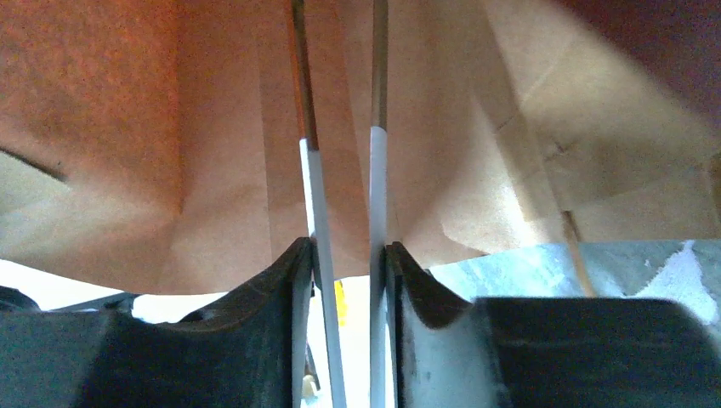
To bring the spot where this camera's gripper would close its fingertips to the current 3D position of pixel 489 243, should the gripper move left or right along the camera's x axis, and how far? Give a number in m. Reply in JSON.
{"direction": "right", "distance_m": 0.069}

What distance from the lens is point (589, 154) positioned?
4.62 inches

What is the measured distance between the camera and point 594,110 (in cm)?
11.2

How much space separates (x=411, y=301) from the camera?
8.1 centimetres

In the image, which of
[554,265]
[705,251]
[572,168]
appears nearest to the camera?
[705,251]

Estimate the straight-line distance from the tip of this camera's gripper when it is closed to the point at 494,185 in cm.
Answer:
7.4

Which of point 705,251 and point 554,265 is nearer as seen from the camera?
point 705,251

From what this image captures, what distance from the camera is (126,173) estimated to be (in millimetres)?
151

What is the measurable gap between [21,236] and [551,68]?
0.20 m

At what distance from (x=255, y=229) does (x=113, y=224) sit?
59mm

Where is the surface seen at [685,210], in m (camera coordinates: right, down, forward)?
(0.082, 0.002, 0.094)

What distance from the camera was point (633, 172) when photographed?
0.343ft

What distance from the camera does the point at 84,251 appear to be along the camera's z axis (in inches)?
6.01

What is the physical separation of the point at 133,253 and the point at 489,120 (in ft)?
0.57

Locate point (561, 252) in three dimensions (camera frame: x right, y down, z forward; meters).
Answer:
(0.075, 0.019, 0.141)

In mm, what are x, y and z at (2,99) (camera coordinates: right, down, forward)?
(-110, -31, 110)

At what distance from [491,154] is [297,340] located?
0.12 metres

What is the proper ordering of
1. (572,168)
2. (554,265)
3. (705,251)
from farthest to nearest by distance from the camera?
(554,265) > (572,168) > (705,251)

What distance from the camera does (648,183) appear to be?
10.1 centimetres

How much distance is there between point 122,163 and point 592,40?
0.570ft

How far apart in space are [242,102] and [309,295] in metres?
0.12

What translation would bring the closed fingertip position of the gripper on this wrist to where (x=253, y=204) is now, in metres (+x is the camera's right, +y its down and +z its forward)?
(-0.050, -0.018, 0.032)

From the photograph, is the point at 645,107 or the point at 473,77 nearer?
the point at 645,107

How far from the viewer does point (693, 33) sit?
8.3cm

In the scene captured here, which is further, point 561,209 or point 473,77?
point 473,77

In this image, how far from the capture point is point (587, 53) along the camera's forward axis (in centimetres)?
10.9

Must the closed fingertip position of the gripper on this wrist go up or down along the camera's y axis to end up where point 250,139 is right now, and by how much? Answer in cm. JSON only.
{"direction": "up", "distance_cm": 5.1}
